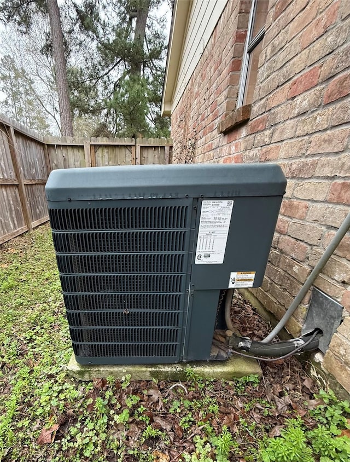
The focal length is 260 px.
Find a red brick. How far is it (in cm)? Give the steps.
Location: (301, 168)
Endpoints: (284, 171), (316, 165)
Apparent size = √((316 - 284)² + (171 - 165)²) = 33 px
Physical size ≈ 15.1 cm
Distance = focal length × physical size / apparent size = 260 × 15.1 / 33 = 119.0 cm
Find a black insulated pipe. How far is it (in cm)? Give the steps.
Location: (276, 346)
Endpoints: (233, 348), (318, 341)
Apparent size = √((318 - 233)² + (348 - 341)²) = 85 px
Physical size ≈ 37.9 cm
Distance = focal length × physical size / apparent size = 260 × 37.9 / 85 = 115.9 cm
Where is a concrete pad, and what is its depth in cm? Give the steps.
Location: (167, 370)
Endpoints: (67, 371), (261, 368)
Apparent size = √((261 - 67)² + (371 - 368)²) = 194 px
Physical size ≈ 88.8 cm
Distance = focal length × physical size / apparent size = 260 × 88.8 / 194 = 119.0 cm
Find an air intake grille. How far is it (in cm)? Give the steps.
Location: (123, 278)
Endpoints: (118, 201), (128, 362)
Apparent size = √((128 - 118)² + (362 - 201)²) = 161 px
Physical size ≈ 64.0 cm
Distance = focal length × physical size / apparent size = 260 × 64.0 / 161 = 103.4 cm
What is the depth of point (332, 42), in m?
0.99
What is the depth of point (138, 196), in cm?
91.1
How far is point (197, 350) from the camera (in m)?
1.15
